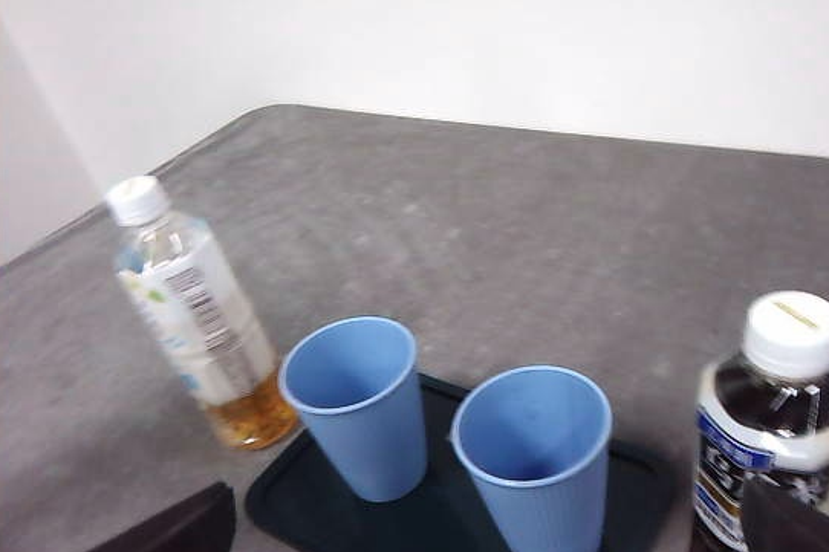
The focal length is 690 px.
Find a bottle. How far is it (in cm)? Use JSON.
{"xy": [176, 277], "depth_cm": 41.4}
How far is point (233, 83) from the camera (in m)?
1.042
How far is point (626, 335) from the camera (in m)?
0.548
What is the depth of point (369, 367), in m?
0.464
